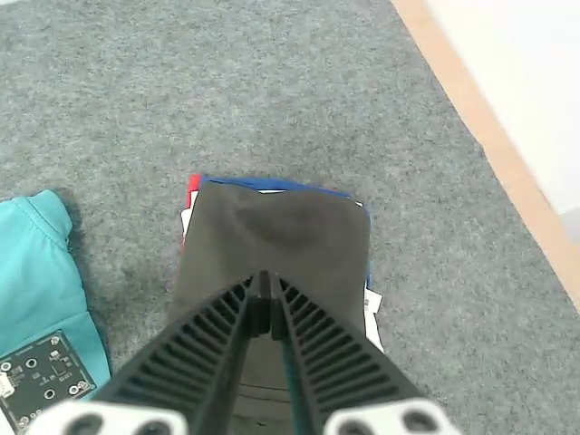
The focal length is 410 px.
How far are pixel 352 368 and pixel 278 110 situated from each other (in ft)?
1.240

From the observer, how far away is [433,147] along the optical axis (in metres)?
0.465

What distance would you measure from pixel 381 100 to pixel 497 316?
10.37 inches

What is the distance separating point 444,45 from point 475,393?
40.9cm

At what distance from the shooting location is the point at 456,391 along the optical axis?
1.207ft

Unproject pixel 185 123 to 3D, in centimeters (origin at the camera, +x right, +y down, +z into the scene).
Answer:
(-11.2, -9.3, 40.6)

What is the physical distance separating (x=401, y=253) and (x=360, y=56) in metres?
0.242

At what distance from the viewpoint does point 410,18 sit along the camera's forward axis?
20.70 inches

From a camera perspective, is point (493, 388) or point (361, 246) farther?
point (493, 388)

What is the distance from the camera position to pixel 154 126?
0.397 m

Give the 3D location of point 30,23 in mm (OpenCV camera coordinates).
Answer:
(-270, -196, 409)

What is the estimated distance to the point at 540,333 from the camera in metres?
0.408

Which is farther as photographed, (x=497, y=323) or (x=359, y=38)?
(x=359, y=38)

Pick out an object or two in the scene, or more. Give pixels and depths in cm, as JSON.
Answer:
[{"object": "dark shirt", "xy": [272, 236], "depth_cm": 31.2}]

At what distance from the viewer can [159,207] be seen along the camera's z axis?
371 millimetres

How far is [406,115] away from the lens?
1.550 ft

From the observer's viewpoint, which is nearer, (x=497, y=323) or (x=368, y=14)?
(x=497, y=323)

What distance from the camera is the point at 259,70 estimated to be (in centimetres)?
44.7
